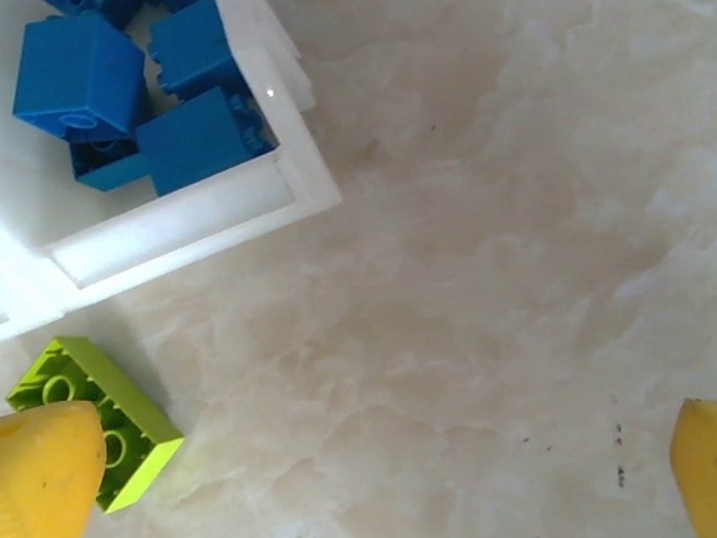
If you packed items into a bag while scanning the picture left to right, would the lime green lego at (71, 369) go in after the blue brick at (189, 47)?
no

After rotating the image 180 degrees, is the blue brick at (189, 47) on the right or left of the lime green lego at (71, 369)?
left

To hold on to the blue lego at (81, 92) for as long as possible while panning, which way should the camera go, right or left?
left

